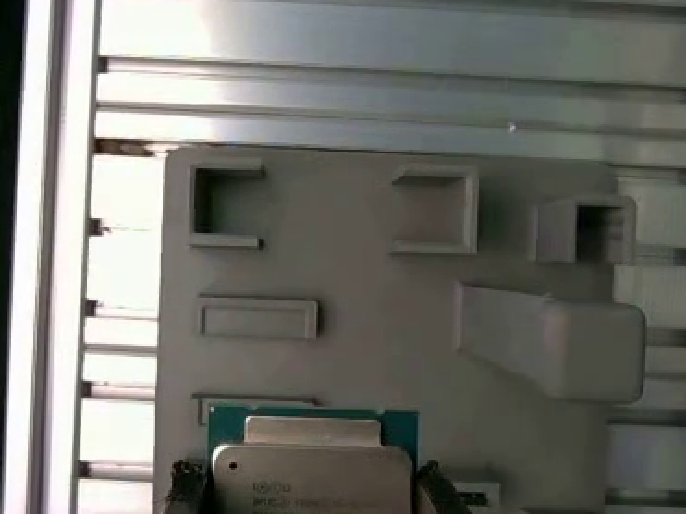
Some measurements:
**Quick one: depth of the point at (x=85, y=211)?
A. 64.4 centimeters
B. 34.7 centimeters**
B

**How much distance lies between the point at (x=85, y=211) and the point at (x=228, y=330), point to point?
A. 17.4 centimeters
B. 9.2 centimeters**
B

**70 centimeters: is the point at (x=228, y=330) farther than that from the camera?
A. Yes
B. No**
B

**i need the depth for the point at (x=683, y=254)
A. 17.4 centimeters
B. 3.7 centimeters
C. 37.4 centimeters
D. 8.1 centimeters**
C

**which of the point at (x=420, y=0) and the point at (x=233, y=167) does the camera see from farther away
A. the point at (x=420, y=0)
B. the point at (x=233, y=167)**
A

